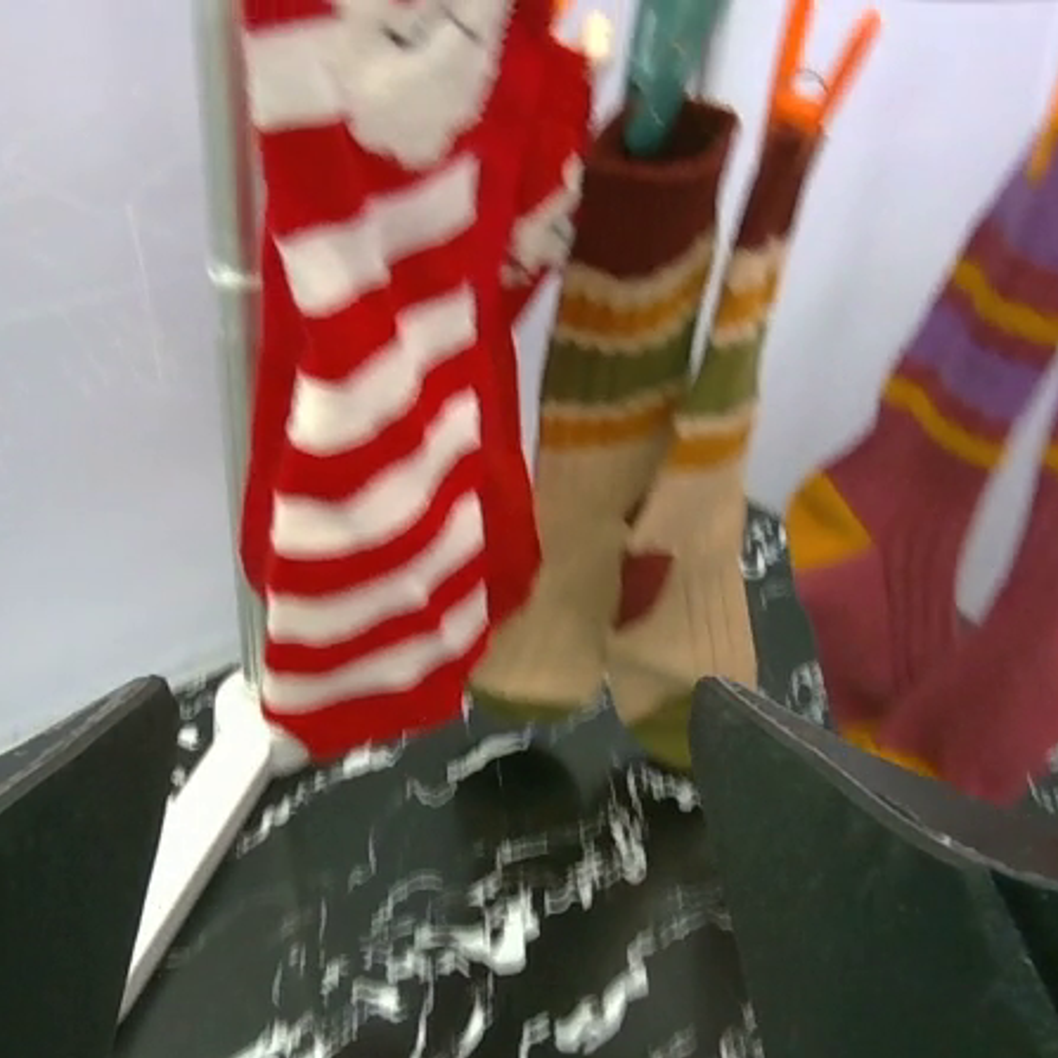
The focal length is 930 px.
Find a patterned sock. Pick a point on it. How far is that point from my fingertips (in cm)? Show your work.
Where the fingertips would meet: at (424, 699), depth ≈ 14.9 cm
Patterned sock: at (640, 266), depth ≈ 31.8 cm
Ahead = object depth - fingertip depth = 31.8 - 14.9 = 16.9 cm
Right of the fingertips ≈ 7.2 cm
Down from the fingertips ≈ -12.7 cm
Distance = √(ahead² + right² + down²) = √(16.9² + 7.2² + (-12.7)²) = 22.3 cm
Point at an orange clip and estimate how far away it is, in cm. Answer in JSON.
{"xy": [808, 112], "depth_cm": 31.0}
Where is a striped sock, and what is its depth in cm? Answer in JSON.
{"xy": [680, 628], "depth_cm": 41.6}
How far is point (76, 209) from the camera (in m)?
0.44
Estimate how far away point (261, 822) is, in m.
0.47
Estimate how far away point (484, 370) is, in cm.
28.9
